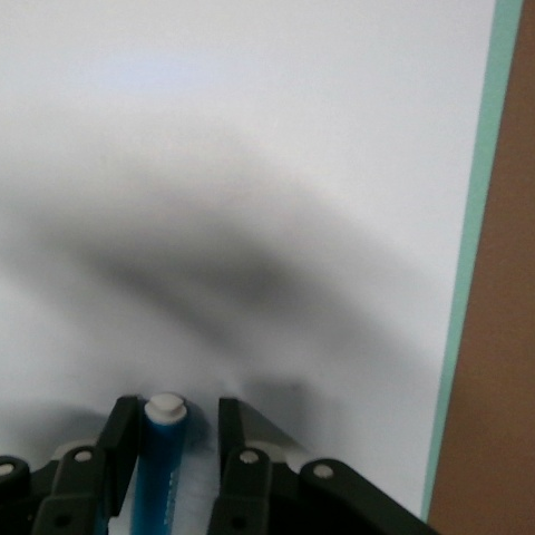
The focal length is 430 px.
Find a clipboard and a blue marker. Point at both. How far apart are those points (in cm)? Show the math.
Clipboard: at (183, 161), depth ≈ 14.8 cm
Blue marker: at (158, 468), depth ≈ 15.2 cm
Offset across the image ≈ 10.8 cm
Depth offset = 15.2 - 14.8 = 0.4 cm
Total distance = sqrt(offset across the image^2 + depth offset^2) = sqrt(10.8^2 + 0.4^2) = 10.8 cm
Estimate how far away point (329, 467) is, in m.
0.109
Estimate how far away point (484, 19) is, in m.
0.138
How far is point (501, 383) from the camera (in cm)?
15.9
